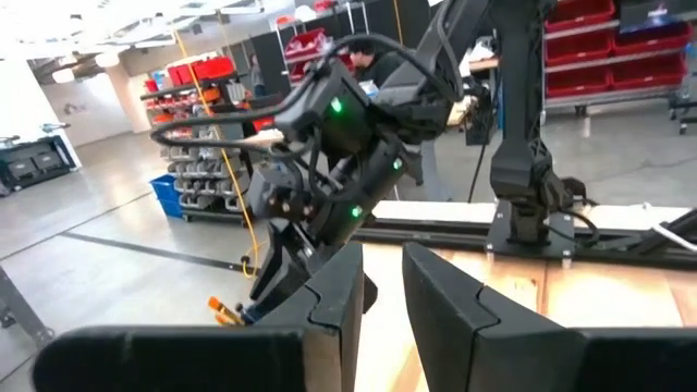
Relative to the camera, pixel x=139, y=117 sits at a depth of 5.3 meters.
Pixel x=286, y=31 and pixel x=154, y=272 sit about 3.6 meters from each other.
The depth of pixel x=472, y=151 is 3.3 meters.
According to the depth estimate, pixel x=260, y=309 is 0.3 meters from the camera.
